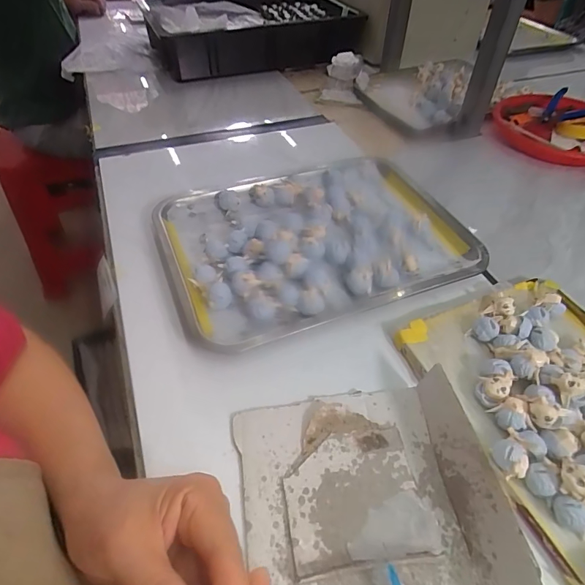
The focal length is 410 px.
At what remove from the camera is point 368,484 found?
31.7 cm

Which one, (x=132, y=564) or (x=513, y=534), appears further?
(x=513, y=534)

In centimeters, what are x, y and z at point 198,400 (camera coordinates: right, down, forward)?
(-8.4, 9.6, 36.5)

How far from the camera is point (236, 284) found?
1.420ft

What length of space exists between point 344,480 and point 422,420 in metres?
0.087

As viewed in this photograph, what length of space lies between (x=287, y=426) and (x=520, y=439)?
0.188 metres

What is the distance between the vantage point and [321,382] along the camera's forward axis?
1.241 feet

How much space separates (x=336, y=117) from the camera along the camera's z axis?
826 millimetres

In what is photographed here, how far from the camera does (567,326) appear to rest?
43.7 cm

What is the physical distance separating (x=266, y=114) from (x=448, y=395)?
2.554 ft

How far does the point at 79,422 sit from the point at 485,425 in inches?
12.99

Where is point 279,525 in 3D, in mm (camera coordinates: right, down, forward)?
(-9, 169, 298)

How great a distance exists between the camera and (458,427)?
312 mm

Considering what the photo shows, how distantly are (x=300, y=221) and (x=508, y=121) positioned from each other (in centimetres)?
50.0

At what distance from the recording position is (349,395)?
1.212 feet

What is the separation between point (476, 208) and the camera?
0.624m

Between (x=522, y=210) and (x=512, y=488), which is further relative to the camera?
(x=522, y=210)

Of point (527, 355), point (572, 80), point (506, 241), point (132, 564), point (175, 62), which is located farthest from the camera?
point (572, 80)

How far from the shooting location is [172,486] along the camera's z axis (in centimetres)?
22.4

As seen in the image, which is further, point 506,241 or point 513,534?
point 506,241

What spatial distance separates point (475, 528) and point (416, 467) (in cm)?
5.6

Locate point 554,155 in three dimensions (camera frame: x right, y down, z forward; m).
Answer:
(0.435, -0.228, 0.680)

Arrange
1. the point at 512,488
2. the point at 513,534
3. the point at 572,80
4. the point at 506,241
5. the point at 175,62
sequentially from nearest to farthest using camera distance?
1. the point at 513,534
2. the point at 512,488
3. the point at 506,241
4. the point at 175,62
5. the point at 572,80
